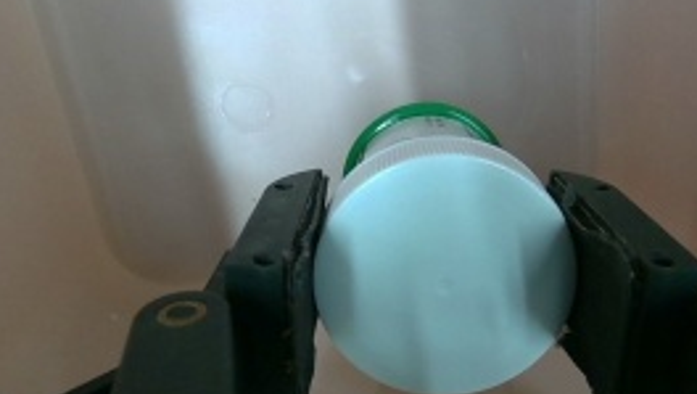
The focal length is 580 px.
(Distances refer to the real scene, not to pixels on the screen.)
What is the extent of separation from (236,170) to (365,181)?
0.088 meters

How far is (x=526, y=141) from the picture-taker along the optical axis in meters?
0.158

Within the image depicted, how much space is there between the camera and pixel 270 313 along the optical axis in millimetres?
73

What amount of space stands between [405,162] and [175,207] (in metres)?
0.104

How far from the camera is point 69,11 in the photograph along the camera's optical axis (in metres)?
0.145

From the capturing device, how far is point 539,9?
14.5 cm

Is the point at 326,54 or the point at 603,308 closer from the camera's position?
the point at 603,308

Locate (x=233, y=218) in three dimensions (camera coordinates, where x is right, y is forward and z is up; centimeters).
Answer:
(-3.2, 16.4, -0.6)

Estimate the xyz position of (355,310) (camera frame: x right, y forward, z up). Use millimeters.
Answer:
(1, 83, -16)

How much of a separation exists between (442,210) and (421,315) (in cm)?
1.6

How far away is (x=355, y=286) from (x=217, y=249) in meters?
0.094

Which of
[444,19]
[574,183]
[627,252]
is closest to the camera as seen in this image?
[627,252]

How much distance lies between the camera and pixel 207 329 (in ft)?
0.218

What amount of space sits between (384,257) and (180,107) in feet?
0.311

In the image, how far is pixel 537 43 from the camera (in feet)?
0.487

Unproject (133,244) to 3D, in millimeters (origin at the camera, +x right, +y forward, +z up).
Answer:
(-61, 167, -13)

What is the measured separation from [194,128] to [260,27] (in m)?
0.032

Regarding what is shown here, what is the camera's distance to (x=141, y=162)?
0.521ft

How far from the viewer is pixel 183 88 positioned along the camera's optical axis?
152 mm

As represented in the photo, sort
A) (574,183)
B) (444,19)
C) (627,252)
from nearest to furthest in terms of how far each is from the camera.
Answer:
(627,252) < (574,183) < (444,19)

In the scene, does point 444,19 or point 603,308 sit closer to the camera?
point 603,308

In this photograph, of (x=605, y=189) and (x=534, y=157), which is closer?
(x=605, y=189)

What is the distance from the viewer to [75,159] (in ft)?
0.521
